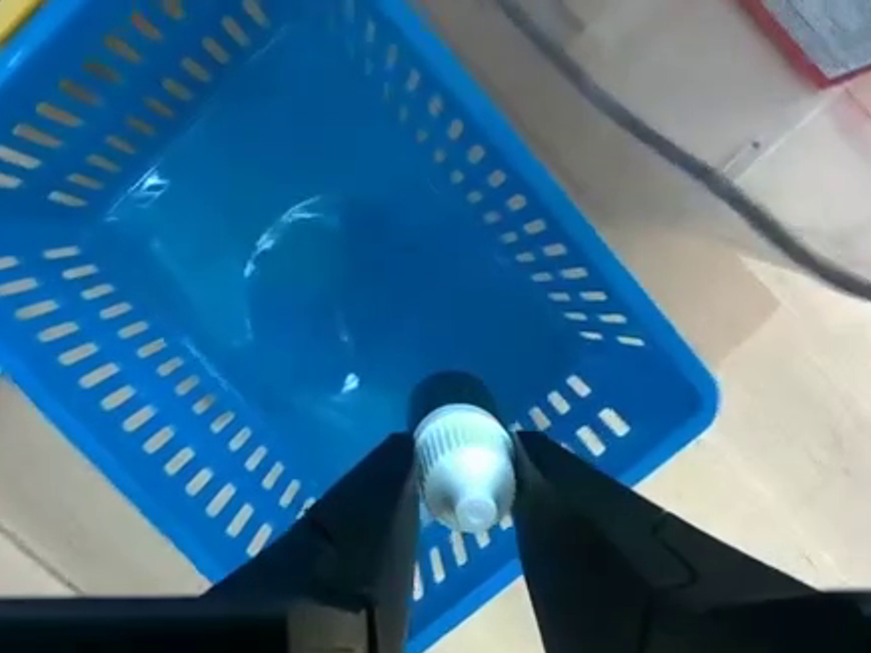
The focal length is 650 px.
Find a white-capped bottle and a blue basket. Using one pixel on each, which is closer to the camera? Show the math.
White-capped bottle: pixel (460, 464), depth ≈ 9.7 cm
Blue basket: pixel (82, 222), depth ≈ 17.6 cm
Comparison: 9.7 < 17.6
Closer: white-capped bottle
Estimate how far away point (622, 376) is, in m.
0.163
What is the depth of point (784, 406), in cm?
19.5
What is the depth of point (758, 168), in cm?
18.3
